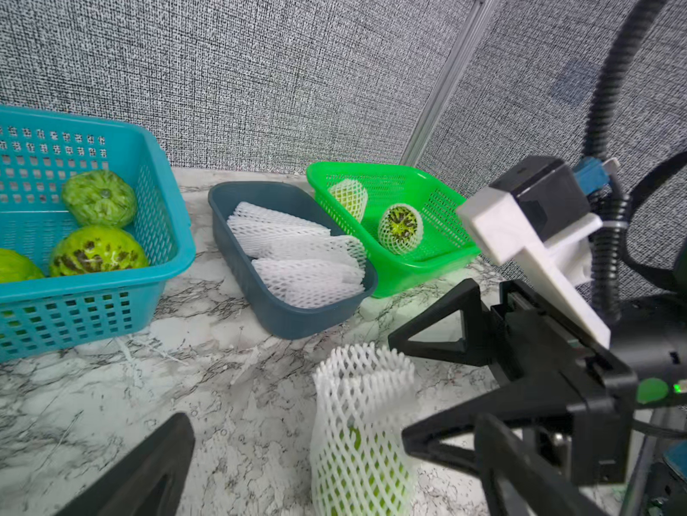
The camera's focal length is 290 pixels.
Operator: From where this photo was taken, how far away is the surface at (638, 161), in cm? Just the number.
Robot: 55.3
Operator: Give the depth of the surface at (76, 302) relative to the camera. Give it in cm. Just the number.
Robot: 19.7
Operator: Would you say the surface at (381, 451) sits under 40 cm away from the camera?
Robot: Yes.
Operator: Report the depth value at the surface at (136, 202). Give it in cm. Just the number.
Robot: 33.6
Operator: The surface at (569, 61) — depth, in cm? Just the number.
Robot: 60.3
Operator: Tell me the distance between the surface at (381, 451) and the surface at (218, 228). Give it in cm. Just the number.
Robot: 29.5
